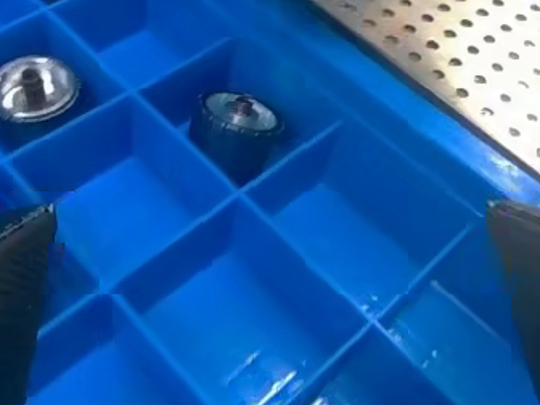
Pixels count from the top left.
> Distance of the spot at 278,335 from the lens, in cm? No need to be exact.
It's 21 centimeters away.
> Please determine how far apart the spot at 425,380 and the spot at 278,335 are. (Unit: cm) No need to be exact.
The distance is about 5 centimeters.
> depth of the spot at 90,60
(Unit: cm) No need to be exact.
Somewhere near 23 centimeters.
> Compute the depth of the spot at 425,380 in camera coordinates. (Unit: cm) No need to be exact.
Somewhere near 19 centimeters.
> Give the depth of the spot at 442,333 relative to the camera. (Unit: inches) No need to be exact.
Close to 9 inches.
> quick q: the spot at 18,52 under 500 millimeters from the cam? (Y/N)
Y
